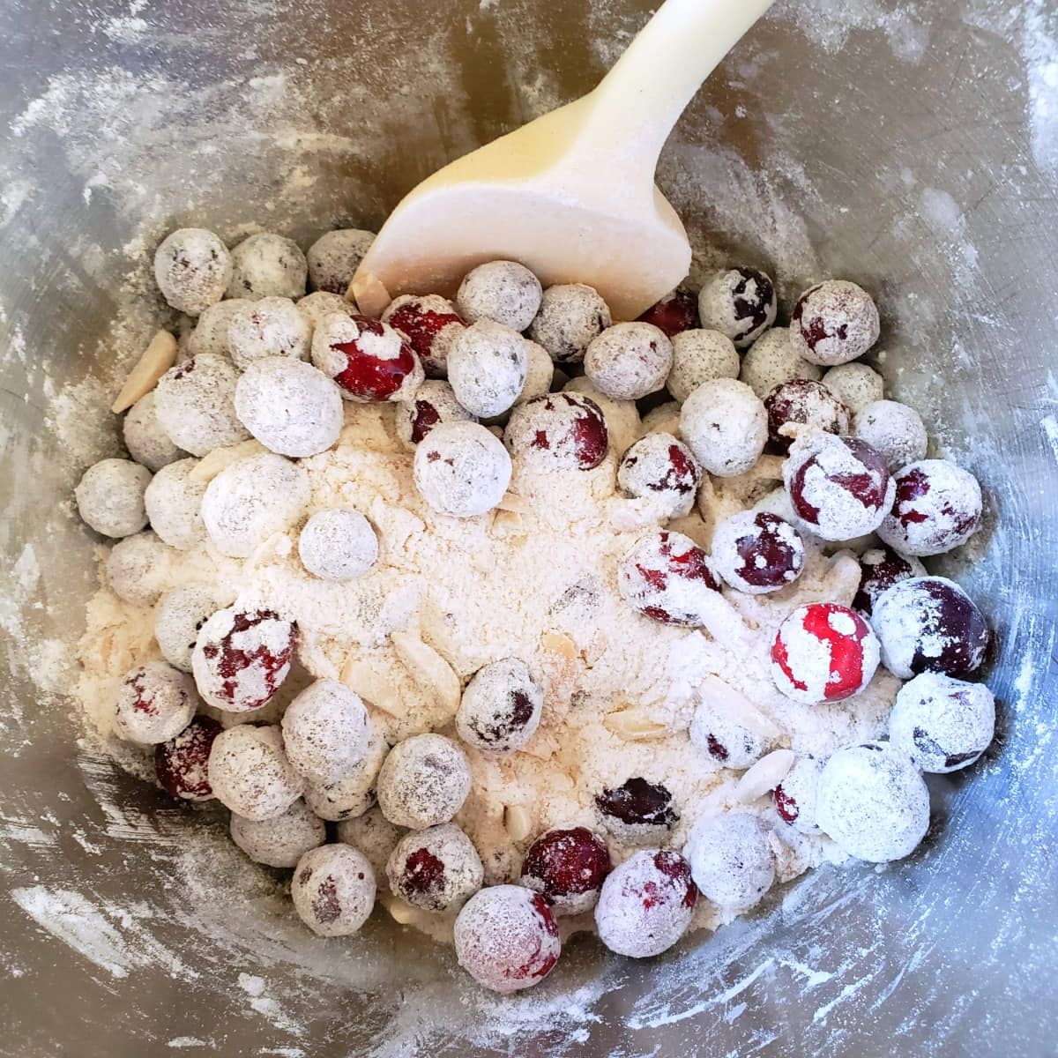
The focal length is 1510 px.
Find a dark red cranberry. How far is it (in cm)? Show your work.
Location: (567, 868)
Edge pixels: (522, 869), (613, 867)
Apparent size = √((613 − 522)² + (869 − 867)²) = 91 px
True size ≈ 1.6 cm
Distance = focal length × true size ÷ apparent size = 1510 × 1.6 ÷ 91 = 26.5 cm
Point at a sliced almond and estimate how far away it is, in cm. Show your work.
Location: (428, 670)
Edge pixels: (396, 631), (458, 707)
Apparent size = √((458 − 396)² + (707 − 631)²) = 98 px
True size ≈ 1.7 cm
Distance = focal length × true size ÷ apparent size = 1510 × 1.7 ÷ 98 = 26.2 cm
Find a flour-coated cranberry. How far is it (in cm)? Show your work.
Location: (823, 654)
Edge pixels: (771, 674), (873, 634)
Apparent size = √((873 − 771)² + (674 − 634)²) = 110 px
True size ≈ 1.8 cm
Distance = focal length × true size ÷ apparent size = 1510 × 1.8 ÷ 110 = 24.7 cm
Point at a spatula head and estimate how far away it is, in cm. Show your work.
Location: (529, 224)
Edge pixels: (376, 237), (678, 218)
Apparent size = √((678 − 376)² + (237 − 218)²) = 303 px
True size ≈ 5.5 cm
Distance = focal length × true size ÷ apparent size = 1510 × 5.5 ÷ 303 = 27.4 cm
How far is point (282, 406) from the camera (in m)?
0.25
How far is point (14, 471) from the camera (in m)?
0.26
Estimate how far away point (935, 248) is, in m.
0.27
